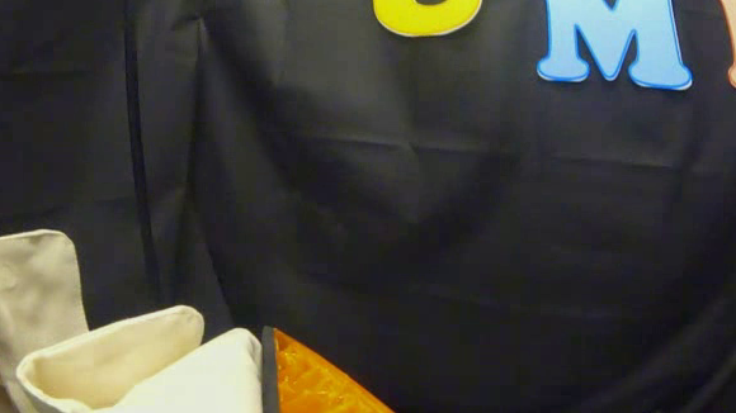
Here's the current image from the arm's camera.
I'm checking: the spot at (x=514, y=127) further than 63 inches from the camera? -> No.
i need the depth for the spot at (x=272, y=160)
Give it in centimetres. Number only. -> 97.6
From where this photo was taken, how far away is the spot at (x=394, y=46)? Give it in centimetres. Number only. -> 84.9
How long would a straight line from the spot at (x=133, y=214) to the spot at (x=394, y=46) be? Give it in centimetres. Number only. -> 81.4
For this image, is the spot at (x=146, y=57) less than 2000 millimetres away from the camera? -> Yes.
